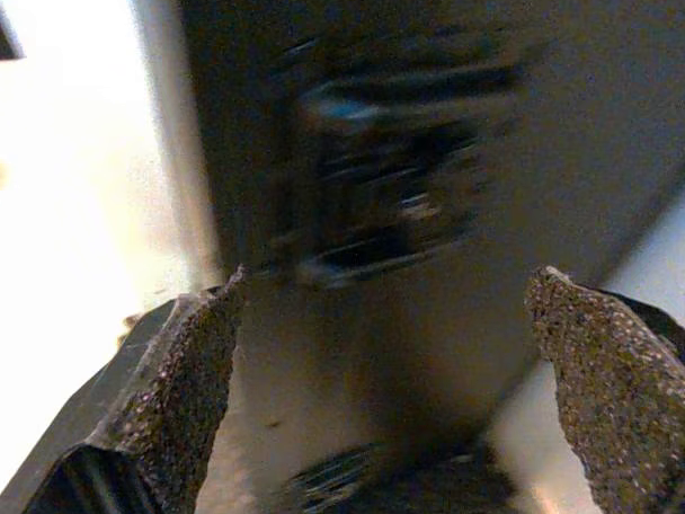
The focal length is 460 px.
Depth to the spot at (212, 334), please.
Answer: Approx. 85 mm.
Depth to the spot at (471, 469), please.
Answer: Approx. 789 mm.
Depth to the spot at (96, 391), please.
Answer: Approx. 67 mm.
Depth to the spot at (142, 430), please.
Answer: Approx. 62 mm.
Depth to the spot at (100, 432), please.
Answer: Approx. 60 mm.
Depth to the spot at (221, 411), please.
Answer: Approx. 96 mm.
